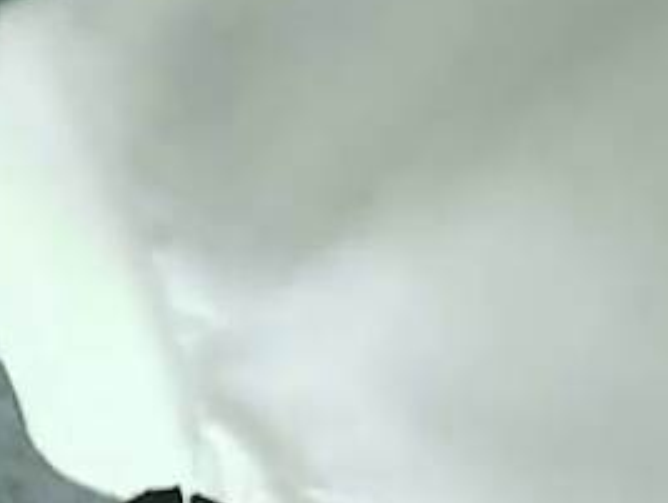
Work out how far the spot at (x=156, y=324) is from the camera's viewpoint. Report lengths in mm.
Depth: 178 millimeters.
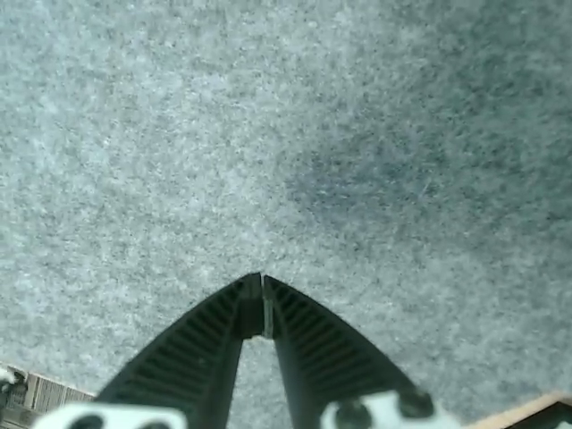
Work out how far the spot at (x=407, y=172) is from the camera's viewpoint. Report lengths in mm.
Depth: 148 millimeters.
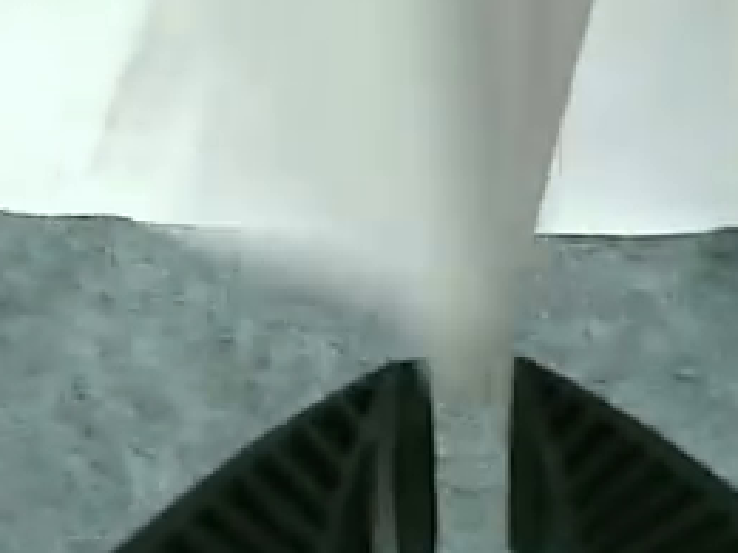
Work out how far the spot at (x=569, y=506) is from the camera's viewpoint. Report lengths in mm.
Depth: 109 millimeters.
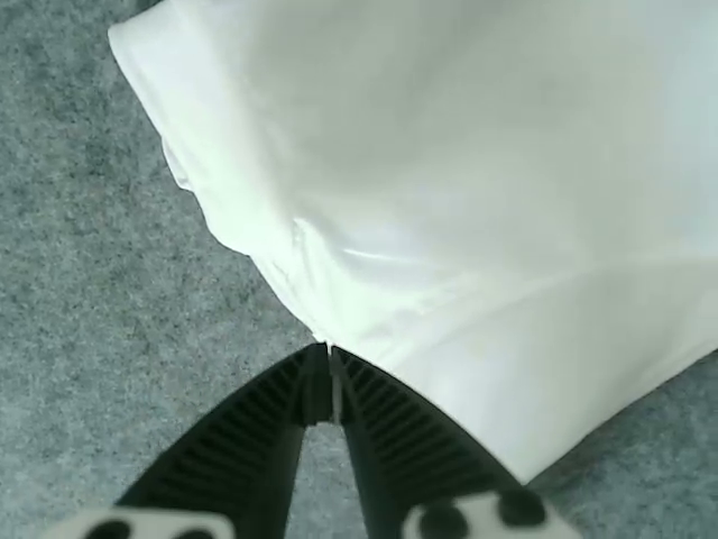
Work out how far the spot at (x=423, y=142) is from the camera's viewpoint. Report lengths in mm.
Depth: 159 millimeters.
